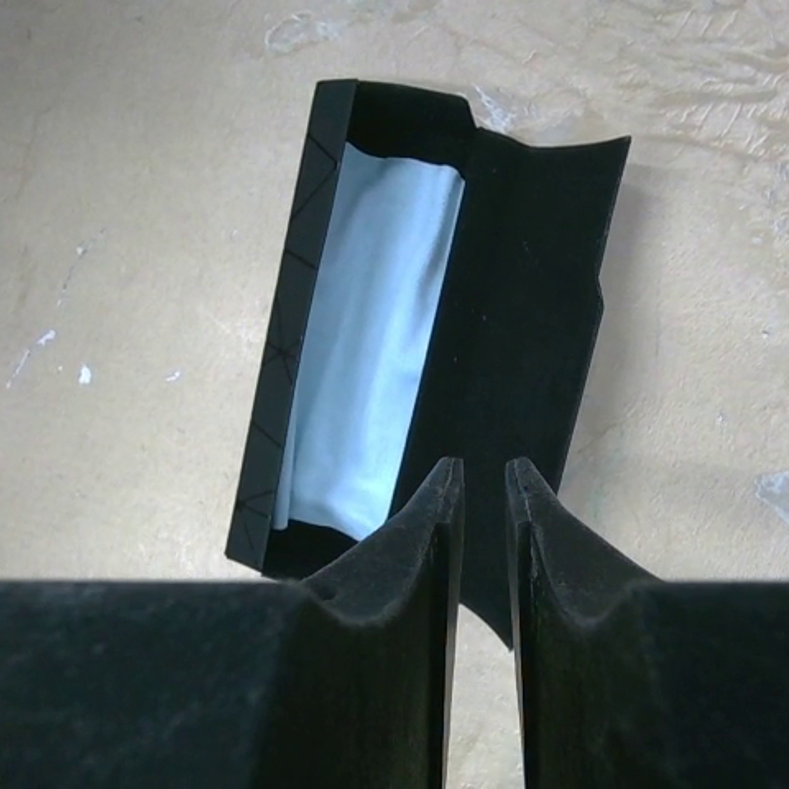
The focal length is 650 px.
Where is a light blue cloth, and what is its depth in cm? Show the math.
Pixel: (396, 206)
Endpoints: (327, 525), (406, 159)
Size in the image = √((406 - 327)² + (525 - 159)²) = 374 px
True size ≈ 13.2 cm
Distance from the camera = focal length × true size / size in the image = 650 × 13.2 / 374 = 22.9 cm
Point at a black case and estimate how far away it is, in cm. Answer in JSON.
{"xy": [520, 308], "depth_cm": 21.6}
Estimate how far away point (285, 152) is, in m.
0.24
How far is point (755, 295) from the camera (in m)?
0.22
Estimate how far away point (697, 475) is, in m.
0.22
